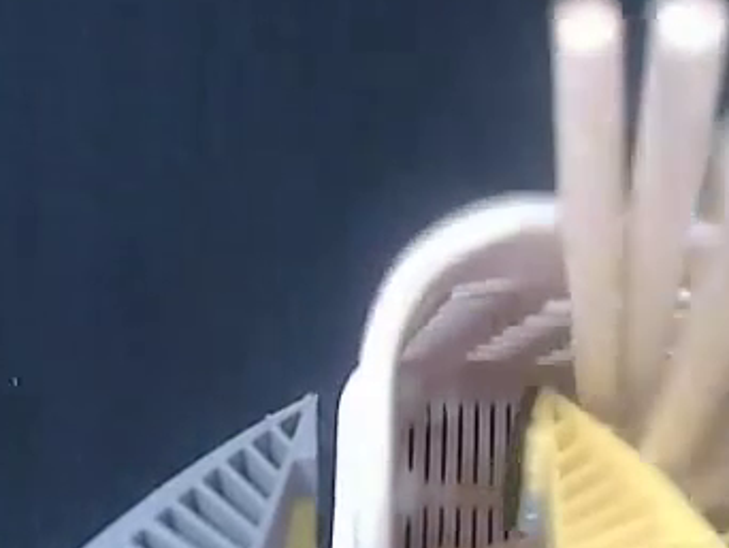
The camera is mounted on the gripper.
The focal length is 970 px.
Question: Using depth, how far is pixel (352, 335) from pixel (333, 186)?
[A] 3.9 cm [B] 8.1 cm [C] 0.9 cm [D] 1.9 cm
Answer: [A]

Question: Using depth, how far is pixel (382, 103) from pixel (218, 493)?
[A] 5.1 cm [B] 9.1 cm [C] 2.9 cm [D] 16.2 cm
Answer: [D]

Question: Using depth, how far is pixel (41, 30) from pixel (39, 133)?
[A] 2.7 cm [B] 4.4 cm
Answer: [A]

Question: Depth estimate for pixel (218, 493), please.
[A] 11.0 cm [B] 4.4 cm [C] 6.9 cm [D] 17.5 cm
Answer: [A]

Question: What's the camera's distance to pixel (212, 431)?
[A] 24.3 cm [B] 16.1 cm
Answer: [A]

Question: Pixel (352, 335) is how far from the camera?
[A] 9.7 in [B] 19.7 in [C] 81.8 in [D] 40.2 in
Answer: [A]

